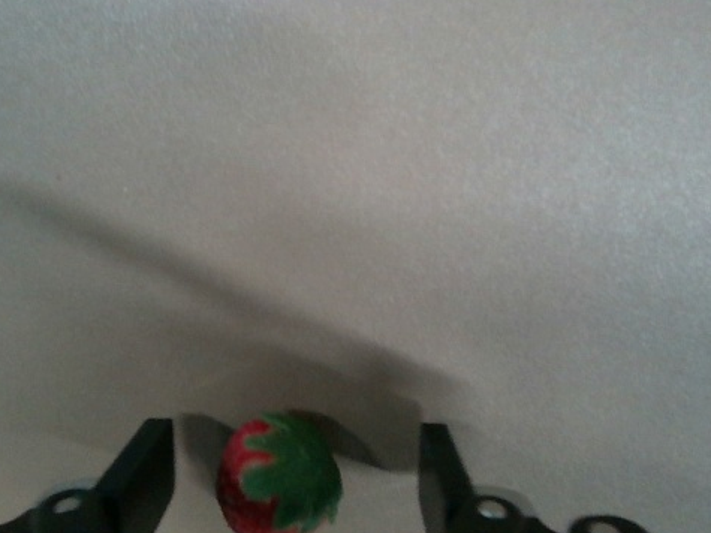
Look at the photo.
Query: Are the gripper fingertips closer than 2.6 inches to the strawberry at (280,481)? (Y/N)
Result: Y.
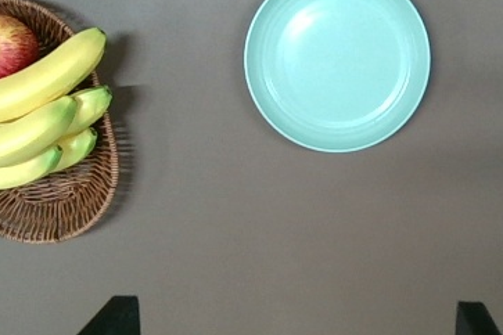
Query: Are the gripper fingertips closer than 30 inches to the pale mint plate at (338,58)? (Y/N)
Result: Y.
